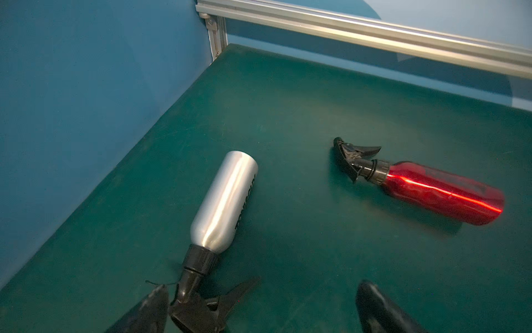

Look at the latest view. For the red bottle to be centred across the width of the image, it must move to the left.
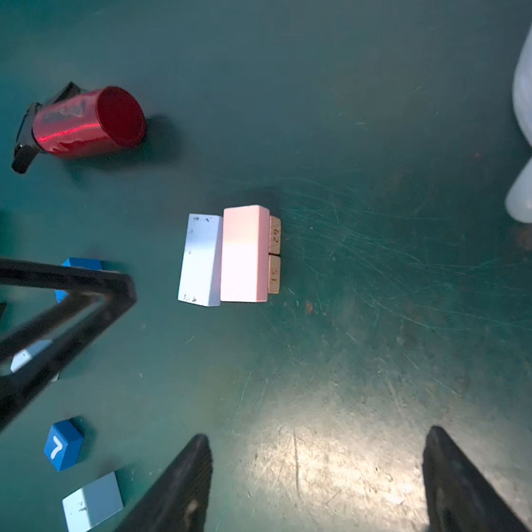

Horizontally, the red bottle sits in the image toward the left.
